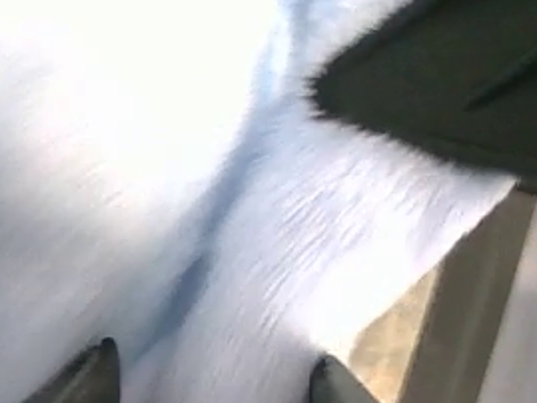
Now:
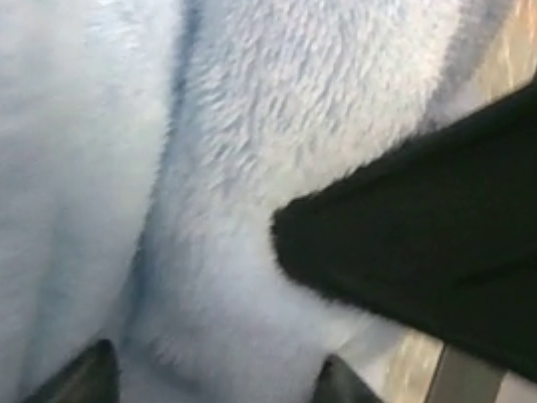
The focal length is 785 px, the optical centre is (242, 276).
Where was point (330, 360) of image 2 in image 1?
on the gripper
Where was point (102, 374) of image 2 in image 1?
on the gripper
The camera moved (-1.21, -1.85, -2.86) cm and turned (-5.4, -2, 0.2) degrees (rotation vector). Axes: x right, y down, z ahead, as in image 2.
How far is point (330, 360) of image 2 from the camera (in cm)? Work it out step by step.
In image 1: it moves with the camera, so can't triangulate
Depth by eye: about 14.1 cm
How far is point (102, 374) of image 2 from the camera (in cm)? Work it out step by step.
In image 1: it moves with the camera, so can't triangulate
Depth by eye: about 13.5 cm
